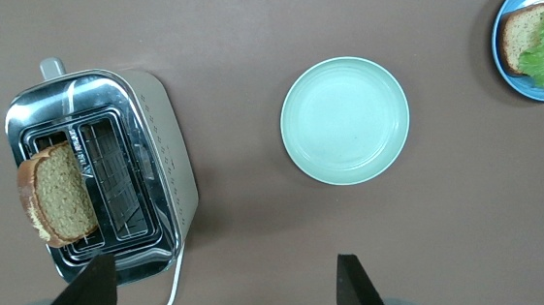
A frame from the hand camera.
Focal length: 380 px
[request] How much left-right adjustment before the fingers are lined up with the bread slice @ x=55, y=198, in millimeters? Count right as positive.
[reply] -196
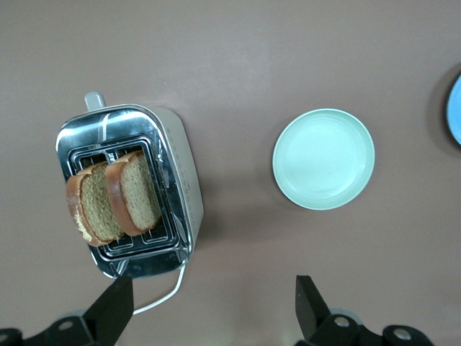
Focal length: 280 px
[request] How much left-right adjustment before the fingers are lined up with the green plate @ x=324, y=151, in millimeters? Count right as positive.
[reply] +191
